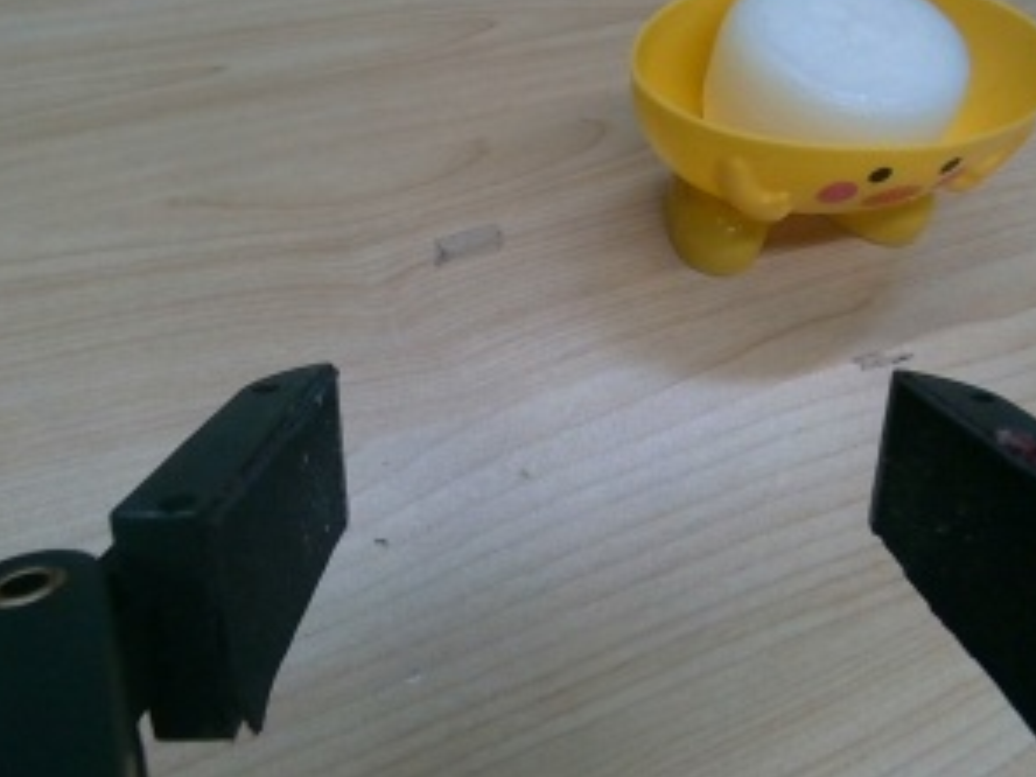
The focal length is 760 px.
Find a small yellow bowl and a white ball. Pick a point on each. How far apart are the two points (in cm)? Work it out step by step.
Small yellow bowl: at (754, 180), depth ≈ 19.0 cm
White ball: at (841, 54), depth ≈ 18.7 cm
Gap in the image plane ≈ 3.7 cm
Depth gap = 19.0 - 18.7 = 0.3 cm
Total distance = √(gap in the image plane² + depth gap²) = √(3.7² + 0.3²) = 3.7 cm
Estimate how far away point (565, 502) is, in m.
0.19
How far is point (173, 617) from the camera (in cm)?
6.6
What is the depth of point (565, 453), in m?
0.20
